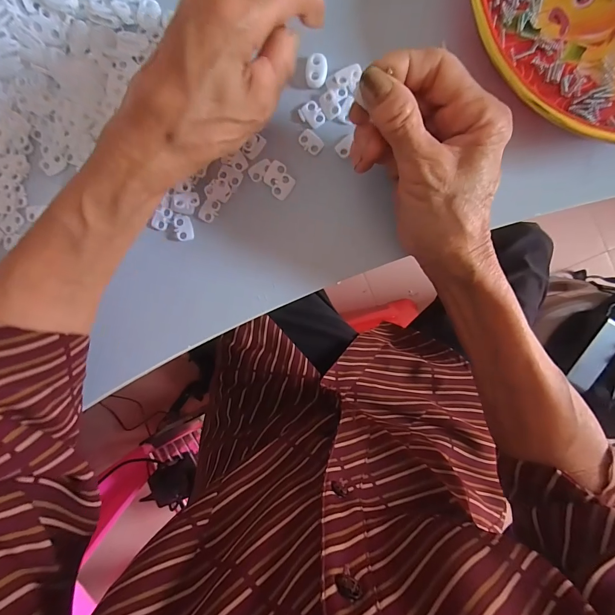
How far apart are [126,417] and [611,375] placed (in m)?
1.18

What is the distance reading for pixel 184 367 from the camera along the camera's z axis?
3.361ft

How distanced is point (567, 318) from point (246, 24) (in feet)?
2.33

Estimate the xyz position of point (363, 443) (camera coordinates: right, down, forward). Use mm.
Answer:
(50, 120, 301)

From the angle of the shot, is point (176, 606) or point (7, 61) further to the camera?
point (7, 61)

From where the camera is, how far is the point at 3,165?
25.9cm

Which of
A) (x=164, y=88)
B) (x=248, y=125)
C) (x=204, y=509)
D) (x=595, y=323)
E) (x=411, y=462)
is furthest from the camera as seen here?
(x=595, y=323)

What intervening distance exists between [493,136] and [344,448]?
0.809ft

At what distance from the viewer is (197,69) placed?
0.16m

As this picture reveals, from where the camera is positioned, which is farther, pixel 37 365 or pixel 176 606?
pixel 37 365

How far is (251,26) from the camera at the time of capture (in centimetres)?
16.7

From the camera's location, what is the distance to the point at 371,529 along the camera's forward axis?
22.6cm

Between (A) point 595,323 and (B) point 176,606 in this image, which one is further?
(A) point 595,323

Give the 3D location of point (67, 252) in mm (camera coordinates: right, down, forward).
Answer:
(-129, -29, 186)

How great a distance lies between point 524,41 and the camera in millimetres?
226

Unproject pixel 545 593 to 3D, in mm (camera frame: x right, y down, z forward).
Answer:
(134, 160, 190)

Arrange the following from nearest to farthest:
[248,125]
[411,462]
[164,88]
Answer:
[164,88] → [248,125] → [411,462]

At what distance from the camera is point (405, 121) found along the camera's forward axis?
17.2cm

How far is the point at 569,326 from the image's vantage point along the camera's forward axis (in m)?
0.62

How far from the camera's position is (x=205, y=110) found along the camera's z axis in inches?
6.65

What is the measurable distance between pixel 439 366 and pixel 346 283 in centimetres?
58.0

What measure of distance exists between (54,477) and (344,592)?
0.18 metres

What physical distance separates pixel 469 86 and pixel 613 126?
0.414 ft
